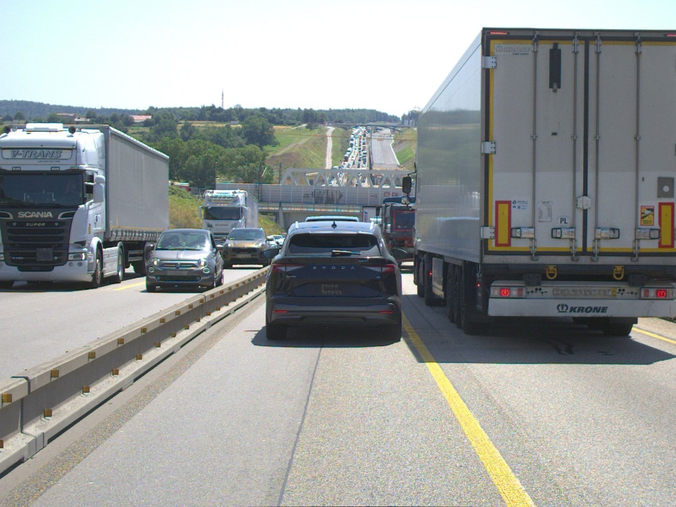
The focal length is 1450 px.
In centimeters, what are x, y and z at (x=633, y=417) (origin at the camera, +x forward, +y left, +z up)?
(1164, -238, -131)

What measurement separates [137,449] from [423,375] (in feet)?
18.3

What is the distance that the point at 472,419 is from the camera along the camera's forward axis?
11391mm

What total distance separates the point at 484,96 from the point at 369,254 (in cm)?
277

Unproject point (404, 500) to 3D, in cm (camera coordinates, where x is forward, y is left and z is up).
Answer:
(808, -37, -137)

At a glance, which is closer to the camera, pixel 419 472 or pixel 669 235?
pixel 419 472

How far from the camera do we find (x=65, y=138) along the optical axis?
35.0 metres

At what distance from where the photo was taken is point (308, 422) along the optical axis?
11196 mm

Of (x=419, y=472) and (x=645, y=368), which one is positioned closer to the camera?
(x=419, y=472)

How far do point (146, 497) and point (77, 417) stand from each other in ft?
8.22

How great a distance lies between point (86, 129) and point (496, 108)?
19.6 meters

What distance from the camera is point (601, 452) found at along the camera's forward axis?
389 inches

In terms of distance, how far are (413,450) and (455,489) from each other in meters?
1.54

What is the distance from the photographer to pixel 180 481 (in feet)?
27.9

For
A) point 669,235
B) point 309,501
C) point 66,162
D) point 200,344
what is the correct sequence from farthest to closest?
1. point 66,162
2. point 200,344
3. point 669,235
4. point 309,501

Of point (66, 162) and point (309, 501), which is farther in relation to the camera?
point (66, 162)

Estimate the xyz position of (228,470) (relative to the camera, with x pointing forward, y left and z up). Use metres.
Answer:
(8.96, 0.68, -1.33)

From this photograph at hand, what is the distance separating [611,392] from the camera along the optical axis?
13.3m

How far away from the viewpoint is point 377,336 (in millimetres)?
19763

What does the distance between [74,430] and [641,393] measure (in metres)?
5.45

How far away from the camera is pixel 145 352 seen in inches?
574

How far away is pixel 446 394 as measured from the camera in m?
13.1

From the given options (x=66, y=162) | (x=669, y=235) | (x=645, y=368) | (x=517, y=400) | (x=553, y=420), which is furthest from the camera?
(x=66, y=162)
